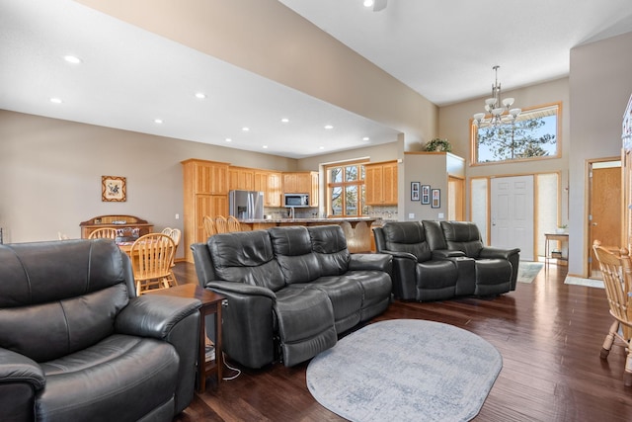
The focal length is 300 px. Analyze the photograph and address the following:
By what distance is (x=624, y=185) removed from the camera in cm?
406

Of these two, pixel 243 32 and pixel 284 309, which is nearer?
pixel 284 309

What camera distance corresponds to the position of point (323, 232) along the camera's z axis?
363 centimetres

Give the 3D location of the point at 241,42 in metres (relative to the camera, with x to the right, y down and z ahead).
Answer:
(-0.94, -2.12, 3.76)

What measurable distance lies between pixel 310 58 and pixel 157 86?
230 cm

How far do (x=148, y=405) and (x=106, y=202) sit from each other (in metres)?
6.27

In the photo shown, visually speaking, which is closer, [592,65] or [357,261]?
[357,261]

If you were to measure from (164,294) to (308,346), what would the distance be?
1.15 meters

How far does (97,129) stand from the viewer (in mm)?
6281

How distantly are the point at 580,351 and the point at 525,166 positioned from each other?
5.78 m

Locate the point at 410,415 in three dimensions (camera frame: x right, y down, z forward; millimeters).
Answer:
(545, 1182, 1726)

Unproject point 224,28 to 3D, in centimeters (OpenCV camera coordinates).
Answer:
(-110, -219, 359)

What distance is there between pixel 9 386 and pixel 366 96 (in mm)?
5832

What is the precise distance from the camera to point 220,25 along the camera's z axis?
140 inches

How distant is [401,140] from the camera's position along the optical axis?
684 cm

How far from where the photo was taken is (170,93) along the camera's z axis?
4.57 meters

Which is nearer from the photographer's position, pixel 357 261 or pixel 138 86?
pixel 357 261

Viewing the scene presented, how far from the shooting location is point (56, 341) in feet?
5.19

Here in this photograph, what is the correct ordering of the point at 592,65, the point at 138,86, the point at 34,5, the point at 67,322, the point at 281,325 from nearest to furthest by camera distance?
the point at 67,322
the point at 281,325
the point at 34,5
the point at 138,86
the point at 592,65

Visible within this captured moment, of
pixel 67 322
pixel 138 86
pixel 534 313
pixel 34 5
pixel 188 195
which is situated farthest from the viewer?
pixel 188 195

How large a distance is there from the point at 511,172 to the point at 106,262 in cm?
820

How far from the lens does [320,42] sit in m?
4.77

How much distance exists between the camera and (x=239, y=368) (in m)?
2.31
